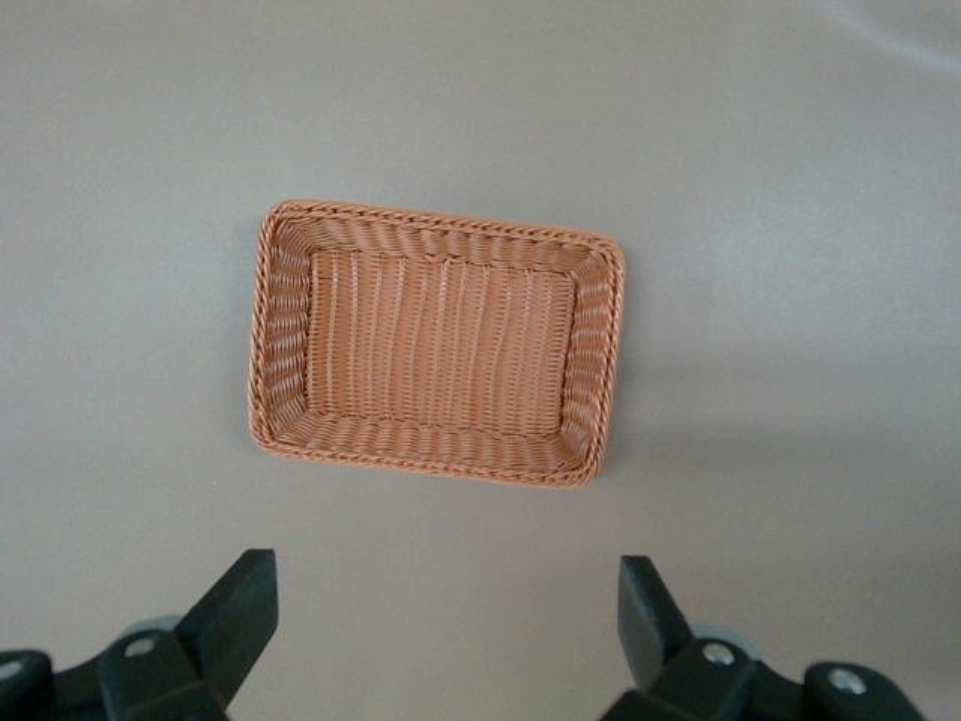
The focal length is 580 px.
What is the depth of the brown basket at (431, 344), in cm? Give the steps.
Physical span ≈ 34.3 cm
Opposite edges: (254, 323), (615, 364)
Apparent span = √((615 − 254)² + (364 − 323)²) = 363 px
Depth = focal length × physical span / apparent span = 580 × 34.3 / 363 = 54.8 cm
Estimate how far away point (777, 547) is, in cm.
63.3
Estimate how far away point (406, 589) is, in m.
0.64
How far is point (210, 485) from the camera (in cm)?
62.4
